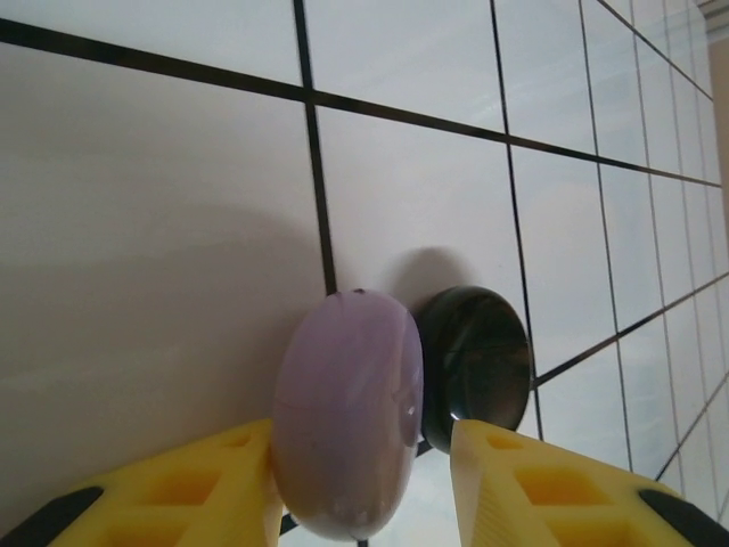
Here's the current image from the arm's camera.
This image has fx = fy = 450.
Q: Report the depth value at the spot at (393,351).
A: That's 81 mm.
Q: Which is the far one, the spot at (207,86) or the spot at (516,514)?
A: The more distant is the spot at (207,86).
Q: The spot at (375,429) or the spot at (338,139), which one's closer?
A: That's the spot at (375,429).
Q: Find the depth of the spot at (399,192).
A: I'd estimate 135 mm.
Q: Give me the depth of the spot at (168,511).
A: Close to 61 mm.
